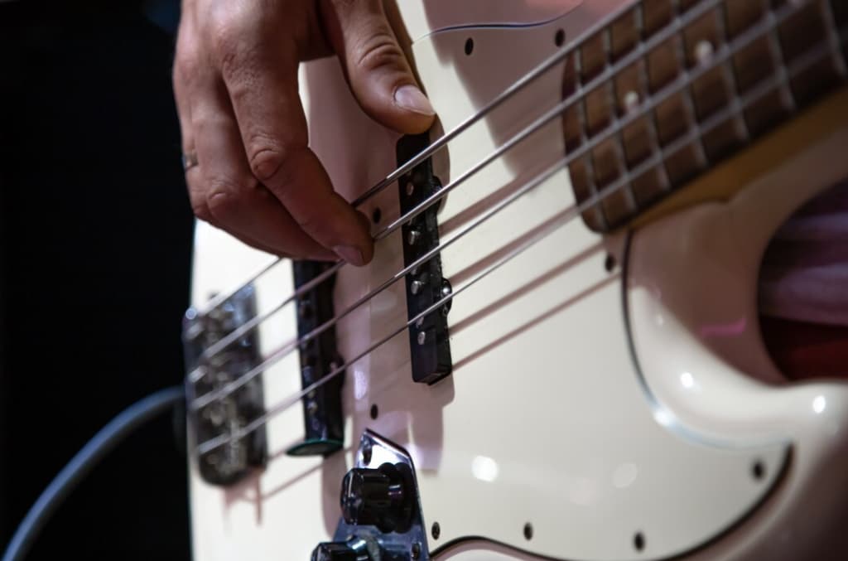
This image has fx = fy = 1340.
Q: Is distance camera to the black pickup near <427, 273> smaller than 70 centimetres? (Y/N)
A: Y.
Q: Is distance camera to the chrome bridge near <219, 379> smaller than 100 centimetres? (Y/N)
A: Y.
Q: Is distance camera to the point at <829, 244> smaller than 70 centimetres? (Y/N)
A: Y.
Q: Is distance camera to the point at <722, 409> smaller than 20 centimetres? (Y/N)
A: N.
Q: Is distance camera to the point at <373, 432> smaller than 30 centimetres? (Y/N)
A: N.
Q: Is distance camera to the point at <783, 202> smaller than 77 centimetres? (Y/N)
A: Y.
